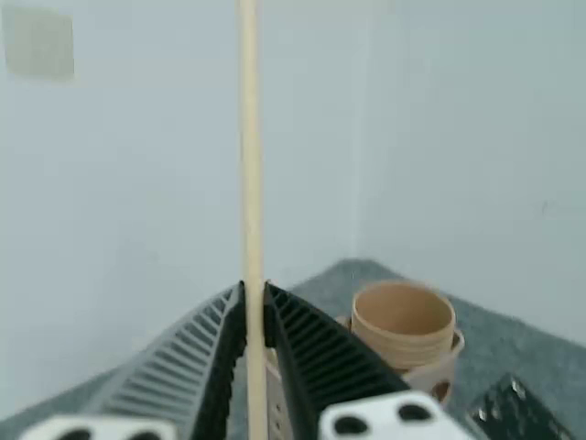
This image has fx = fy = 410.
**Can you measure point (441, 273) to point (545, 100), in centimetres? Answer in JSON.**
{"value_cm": 32.4}

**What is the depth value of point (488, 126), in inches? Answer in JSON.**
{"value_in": 25.3}

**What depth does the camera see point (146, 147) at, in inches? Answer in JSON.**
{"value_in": 18.6}

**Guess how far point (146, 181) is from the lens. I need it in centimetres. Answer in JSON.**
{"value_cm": 48.2}

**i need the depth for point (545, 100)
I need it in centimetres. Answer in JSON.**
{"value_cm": 58.4}

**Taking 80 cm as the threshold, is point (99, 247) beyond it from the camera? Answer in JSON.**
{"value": false}

